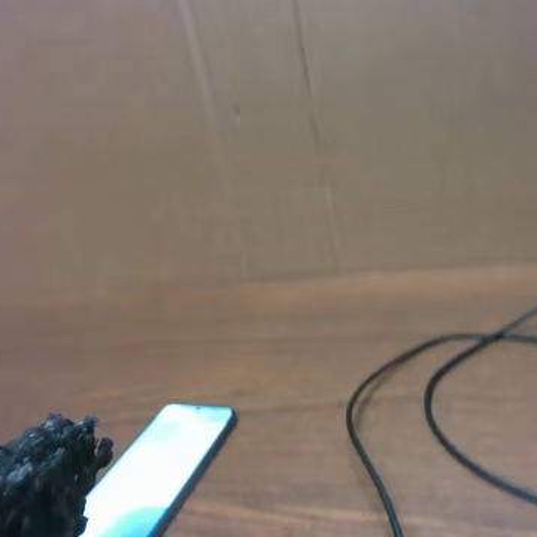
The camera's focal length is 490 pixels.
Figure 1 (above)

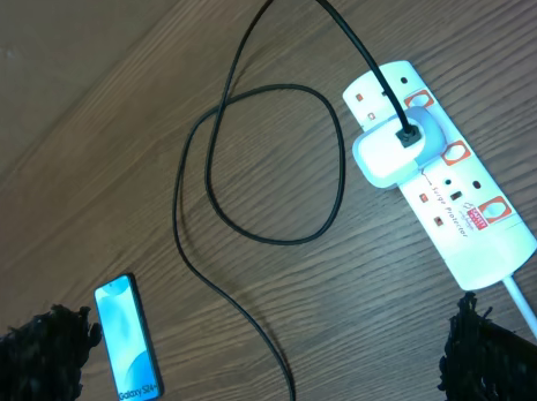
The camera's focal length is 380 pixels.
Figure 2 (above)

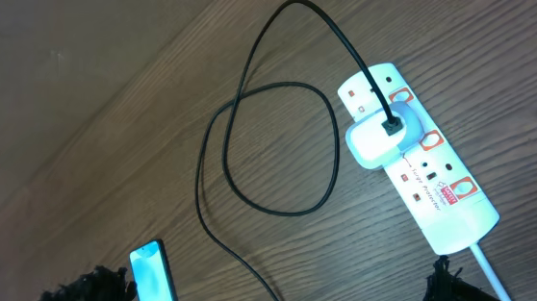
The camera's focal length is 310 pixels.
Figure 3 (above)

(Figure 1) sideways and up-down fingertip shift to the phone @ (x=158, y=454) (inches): 5 to the left, then 9 down
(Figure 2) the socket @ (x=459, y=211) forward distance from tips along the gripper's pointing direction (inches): 8
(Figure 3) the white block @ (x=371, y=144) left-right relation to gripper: right
